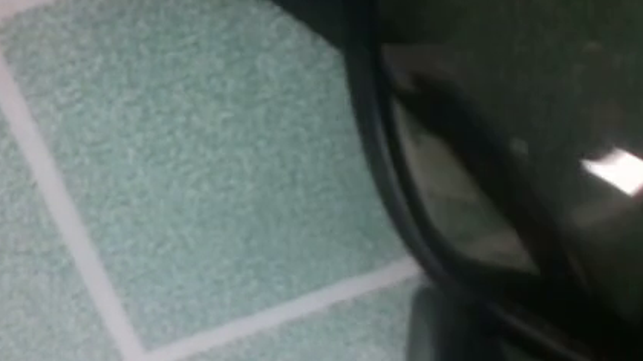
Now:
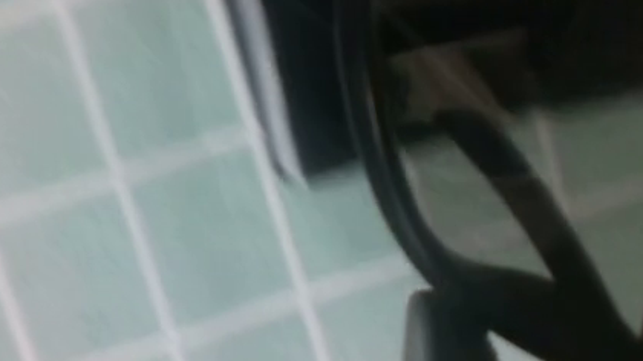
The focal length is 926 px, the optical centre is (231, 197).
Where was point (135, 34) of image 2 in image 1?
out of view
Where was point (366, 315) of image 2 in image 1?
[147, 74]
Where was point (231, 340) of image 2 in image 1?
out of view
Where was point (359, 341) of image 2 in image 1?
[136, 138]
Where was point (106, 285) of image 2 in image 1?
out of view
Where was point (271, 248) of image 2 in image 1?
out of view
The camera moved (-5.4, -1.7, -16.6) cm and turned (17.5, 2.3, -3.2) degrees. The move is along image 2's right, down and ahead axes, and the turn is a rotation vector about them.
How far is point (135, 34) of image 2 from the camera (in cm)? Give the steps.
Match in image 1: out of view, so can't triangulate
Estimated depth ≈ 25.5 cm
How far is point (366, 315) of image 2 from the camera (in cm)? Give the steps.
Match in image 1: (147, 74)
Lens distortion: small
With the camera's turn undone = (147, 74) rotated by (-17.5, -2.3, 3.2) degrees = (108, 353)
Parallax in x = 108 − 366 = -258 px
Pixels from centre = 108 − 231 = -123 px
Depth = (focal length × move right − pixels from centre × move ahead) / parallax = (926 × (-5.4) − (-123) × (-16.6)) / (-258) = (-5000.4 − 2041.8) / (-258) = -7042.2 / (-258) = 27.3 cm
